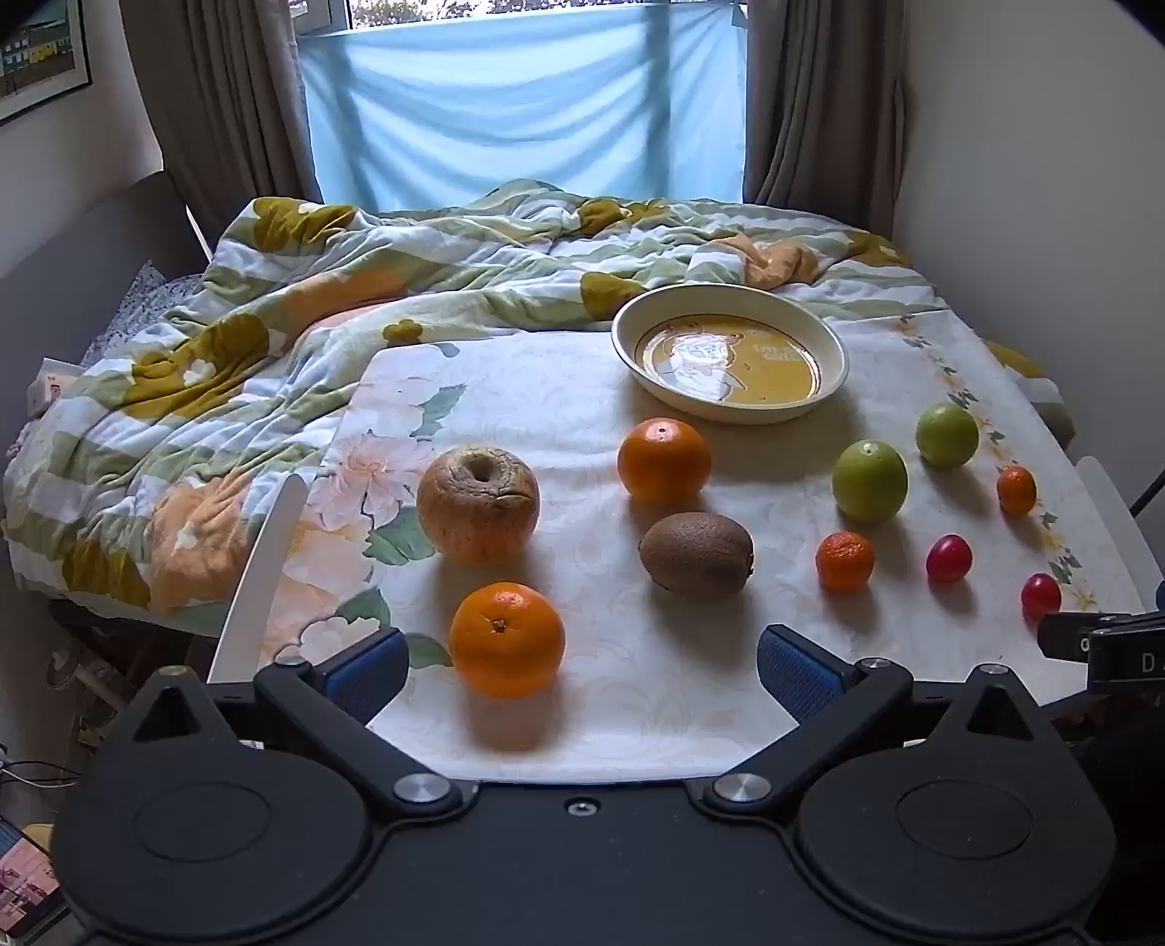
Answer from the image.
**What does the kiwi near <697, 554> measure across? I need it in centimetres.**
My estimate is 6.1 centimetres.

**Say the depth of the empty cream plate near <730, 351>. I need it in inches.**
Depth: 17.6 inches.

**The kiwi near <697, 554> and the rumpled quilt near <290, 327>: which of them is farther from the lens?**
The rumpled quilt is the farther one.

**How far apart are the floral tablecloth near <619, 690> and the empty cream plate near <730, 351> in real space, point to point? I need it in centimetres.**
Best guess: 31.3 centimetres.

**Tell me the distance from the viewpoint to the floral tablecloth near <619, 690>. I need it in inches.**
Looks like 10.4 inches.

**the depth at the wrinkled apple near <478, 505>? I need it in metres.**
0.276 metres from the camera.

